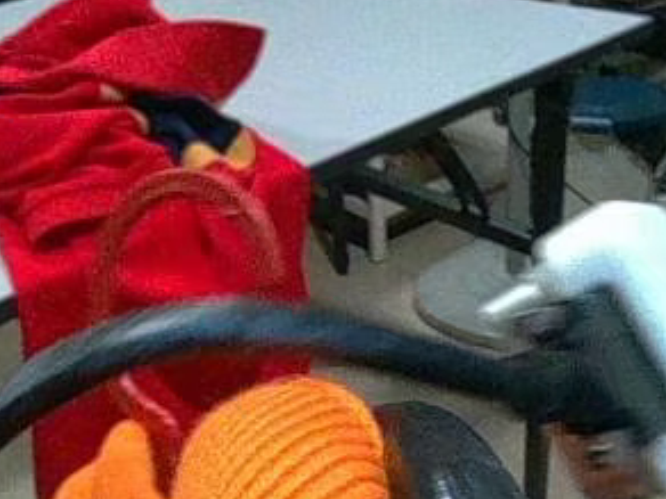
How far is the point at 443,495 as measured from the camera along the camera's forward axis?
6.8 centimetres

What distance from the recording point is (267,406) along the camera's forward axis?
0.08m

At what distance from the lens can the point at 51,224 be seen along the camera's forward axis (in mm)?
557

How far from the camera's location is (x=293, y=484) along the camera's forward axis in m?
0.07

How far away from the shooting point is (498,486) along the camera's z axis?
7.0 cm

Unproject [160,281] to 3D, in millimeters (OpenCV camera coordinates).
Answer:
(-105, 20, 557)

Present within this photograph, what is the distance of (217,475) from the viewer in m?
0.07

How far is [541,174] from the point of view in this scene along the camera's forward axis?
3.119 feet

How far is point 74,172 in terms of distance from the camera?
0.59 meters

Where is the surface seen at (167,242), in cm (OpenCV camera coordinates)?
(-10.2, -0.3, 56.6)

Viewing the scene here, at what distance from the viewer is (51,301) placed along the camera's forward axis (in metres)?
0.53

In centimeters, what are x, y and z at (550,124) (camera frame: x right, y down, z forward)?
(21.0, -11.9, 92.8)
